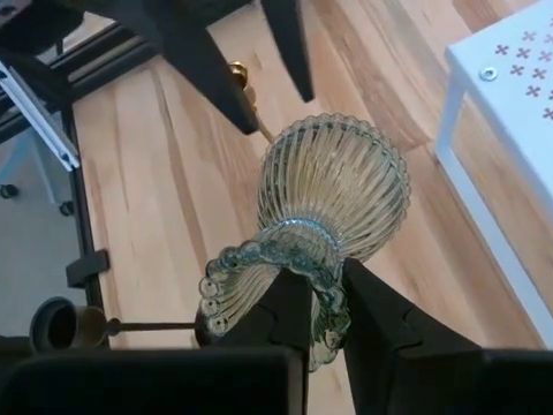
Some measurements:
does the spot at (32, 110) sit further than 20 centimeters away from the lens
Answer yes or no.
yes

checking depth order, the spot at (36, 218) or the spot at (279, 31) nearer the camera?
the spot at (279, 31)

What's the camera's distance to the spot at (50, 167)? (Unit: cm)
178.0 centimeters

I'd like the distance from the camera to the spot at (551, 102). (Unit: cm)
19.6 centimeters

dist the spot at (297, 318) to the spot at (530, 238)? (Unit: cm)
33.0 centimeters

